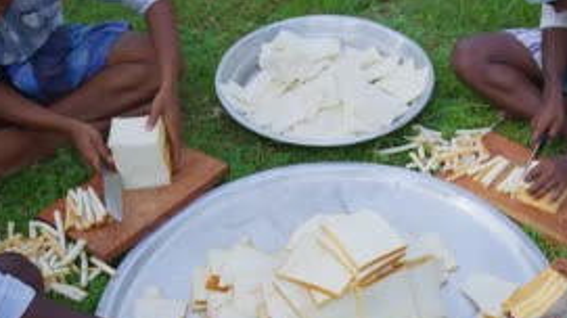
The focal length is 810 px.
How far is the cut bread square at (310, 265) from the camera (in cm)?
236.3
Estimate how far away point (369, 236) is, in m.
2.352
